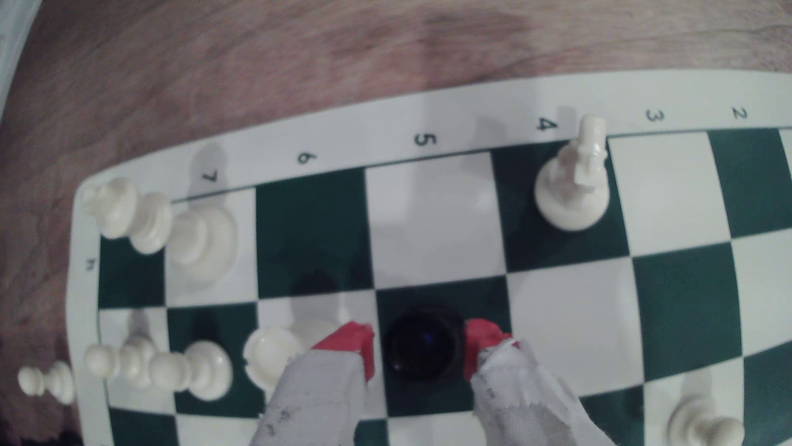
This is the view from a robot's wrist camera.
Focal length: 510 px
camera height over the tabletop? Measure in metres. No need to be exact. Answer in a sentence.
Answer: It's 0.14 m up.
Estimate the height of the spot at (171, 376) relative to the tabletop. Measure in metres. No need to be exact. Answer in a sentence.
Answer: It's 0.03 m up.
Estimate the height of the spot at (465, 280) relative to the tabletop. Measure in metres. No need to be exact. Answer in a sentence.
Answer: It's 0.00 m up.
